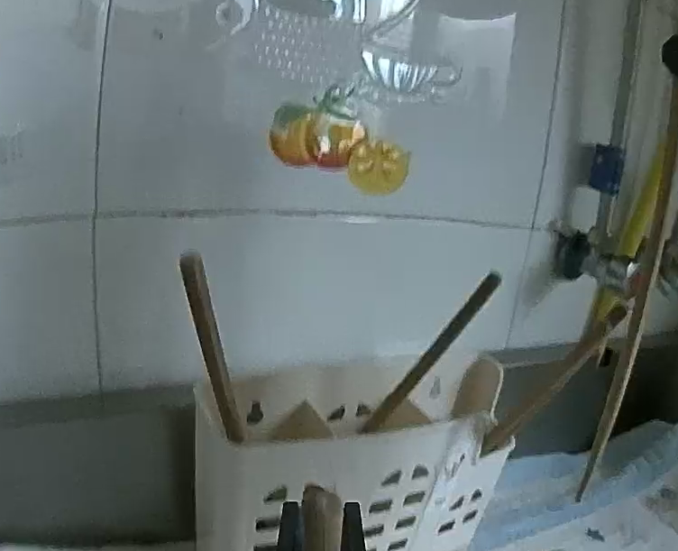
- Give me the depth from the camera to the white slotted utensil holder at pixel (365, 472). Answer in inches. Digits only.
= 10.2
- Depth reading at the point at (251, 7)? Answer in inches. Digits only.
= 11.5
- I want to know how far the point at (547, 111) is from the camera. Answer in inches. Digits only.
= 16.3
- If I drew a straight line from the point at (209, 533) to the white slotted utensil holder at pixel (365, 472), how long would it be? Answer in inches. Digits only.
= 3.6
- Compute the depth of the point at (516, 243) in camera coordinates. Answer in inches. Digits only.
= 17.3
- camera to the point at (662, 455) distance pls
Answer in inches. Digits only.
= 18.8
